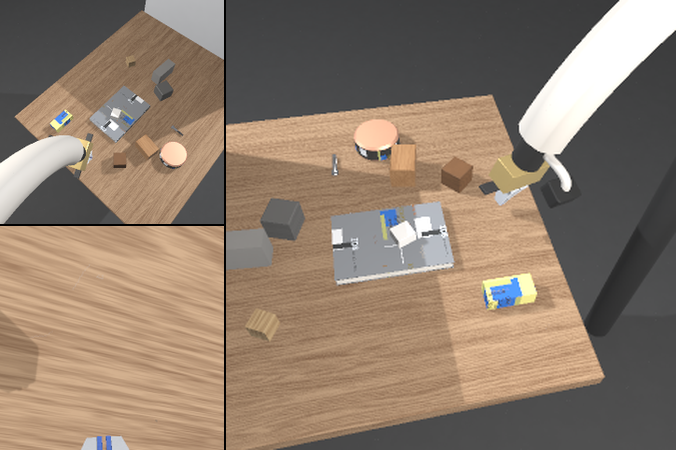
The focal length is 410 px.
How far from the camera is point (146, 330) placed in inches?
5.34

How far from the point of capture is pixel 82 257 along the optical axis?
118mm

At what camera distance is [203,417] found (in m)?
0.161

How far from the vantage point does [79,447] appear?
0.493 ft

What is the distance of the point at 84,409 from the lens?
0.470 feet

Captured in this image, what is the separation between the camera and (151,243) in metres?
0.122

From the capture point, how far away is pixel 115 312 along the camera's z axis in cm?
12.9
